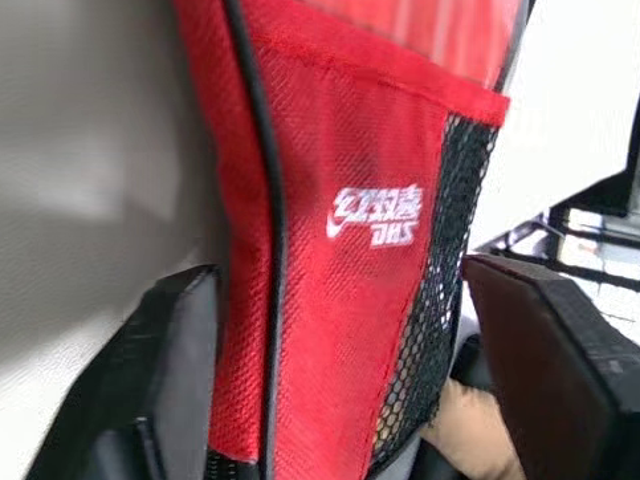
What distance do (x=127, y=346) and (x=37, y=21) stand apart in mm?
57

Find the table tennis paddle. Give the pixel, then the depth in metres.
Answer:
[339, 269], 0.132 metres

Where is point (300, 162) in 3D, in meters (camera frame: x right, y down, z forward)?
(-0.004, -0.017, 0.113)

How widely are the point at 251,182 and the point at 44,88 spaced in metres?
0.042

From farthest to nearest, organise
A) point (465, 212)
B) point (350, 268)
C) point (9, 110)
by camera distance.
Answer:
point (465, 212) → point (350, 268) → point (9, 110)

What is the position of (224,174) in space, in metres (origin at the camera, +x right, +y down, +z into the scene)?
(-0.020, -0.014, 0.109)

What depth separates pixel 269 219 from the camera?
109mm

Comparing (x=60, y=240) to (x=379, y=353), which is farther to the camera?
(x=379, y=353)

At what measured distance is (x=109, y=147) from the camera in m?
0.100

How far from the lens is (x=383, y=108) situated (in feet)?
0.429

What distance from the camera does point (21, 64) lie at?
8.5 centimetres

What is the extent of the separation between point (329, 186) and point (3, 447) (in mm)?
87

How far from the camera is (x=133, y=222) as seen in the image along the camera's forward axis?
0.353 ft

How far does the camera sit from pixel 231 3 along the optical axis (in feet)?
0.307

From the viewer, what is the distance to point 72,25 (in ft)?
0.289

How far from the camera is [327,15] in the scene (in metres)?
0.113

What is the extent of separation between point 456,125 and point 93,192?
0.393 ft

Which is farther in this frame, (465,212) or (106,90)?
(465,212)
